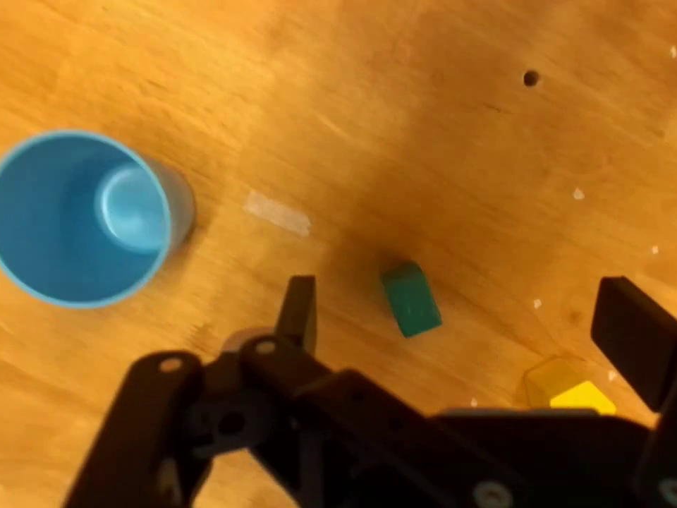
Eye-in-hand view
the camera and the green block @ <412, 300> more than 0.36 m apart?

nope

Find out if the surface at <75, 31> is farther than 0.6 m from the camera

nope

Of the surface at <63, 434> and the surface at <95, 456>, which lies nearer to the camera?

surface at <95, 456>

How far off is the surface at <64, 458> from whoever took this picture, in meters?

0.320

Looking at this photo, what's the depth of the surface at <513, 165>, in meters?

0.299

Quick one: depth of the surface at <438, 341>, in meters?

0.316

